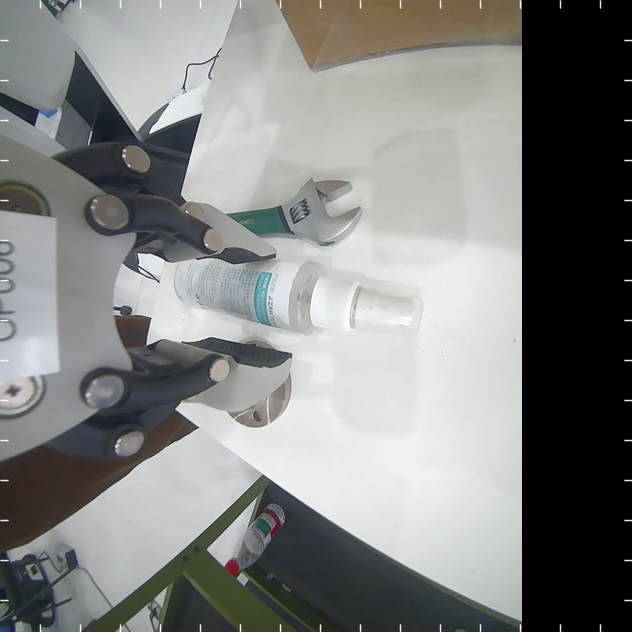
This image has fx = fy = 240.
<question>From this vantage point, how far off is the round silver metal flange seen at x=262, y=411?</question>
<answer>It's about 0.150 meters away.</answer>
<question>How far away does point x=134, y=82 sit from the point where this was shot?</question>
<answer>Estimated at 1.521 meters.</answer>
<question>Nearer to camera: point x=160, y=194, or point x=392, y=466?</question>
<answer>It looks like point x=160, y=194 is nearer.</answer>
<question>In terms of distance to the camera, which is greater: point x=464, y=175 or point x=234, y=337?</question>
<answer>Probably point x=234, y=337.</answer>
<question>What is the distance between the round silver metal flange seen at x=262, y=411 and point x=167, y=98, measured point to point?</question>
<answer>Around 1.825 meters, point to point.</answer>
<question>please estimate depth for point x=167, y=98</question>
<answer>1.318 meters or so.</answer>
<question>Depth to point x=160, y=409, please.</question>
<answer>About 0.077 meters from the camera.</answer>
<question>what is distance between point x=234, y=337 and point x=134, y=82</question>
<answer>About 2.246 meters apart.</answer>
